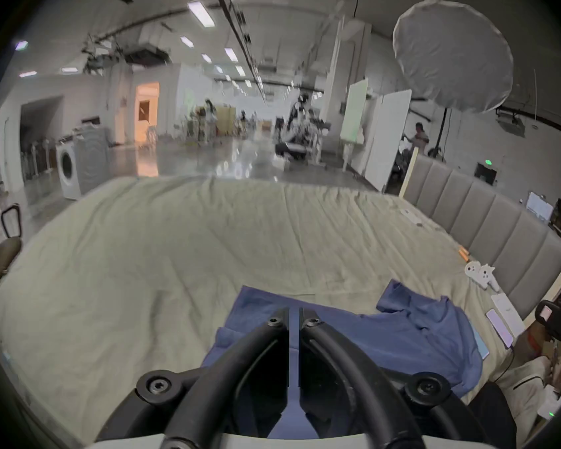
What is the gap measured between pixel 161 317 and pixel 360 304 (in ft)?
1.357

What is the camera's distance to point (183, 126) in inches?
212.23

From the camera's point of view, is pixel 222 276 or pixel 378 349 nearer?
pixel 378 349

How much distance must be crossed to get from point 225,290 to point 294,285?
0.496 ft

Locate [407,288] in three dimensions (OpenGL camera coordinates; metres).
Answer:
(0.331, -0.168, -0.402)

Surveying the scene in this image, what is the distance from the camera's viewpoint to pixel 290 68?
5.714 metres

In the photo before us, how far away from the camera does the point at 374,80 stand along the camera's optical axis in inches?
180.74

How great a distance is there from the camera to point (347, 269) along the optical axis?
1.545ft

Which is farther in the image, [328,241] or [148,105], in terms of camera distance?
[148,105]

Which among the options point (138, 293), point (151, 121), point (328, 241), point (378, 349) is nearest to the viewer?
point (378, 349)

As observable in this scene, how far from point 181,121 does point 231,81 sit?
245.8 centimetres

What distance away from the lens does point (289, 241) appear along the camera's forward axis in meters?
0.555

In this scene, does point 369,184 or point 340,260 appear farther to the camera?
point 369,184

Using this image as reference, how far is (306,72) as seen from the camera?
563.0 centimetres

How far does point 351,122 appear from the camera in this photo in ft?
11.675

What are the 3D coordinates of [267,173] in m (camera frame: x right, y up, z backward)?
(-0.223, 0.825, -2.989)

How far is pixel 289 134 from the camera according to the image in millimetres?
3924

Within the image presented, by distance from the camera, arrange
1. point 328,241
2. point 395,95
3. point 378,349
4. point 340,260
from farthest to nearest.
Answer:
point 395,95, point 328,241, point 340,260, point 378,349

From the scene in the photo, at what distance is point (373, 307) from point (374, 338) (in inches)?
3.45

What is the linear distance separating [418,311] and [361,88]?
174.83 inches

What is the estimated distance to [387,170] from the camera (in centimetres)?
256.4

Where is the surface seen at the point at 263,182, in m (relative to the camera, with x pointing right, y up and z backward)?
(-0.092, 0.228, -1.003)

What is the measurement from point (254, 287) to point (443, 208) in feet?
3.489
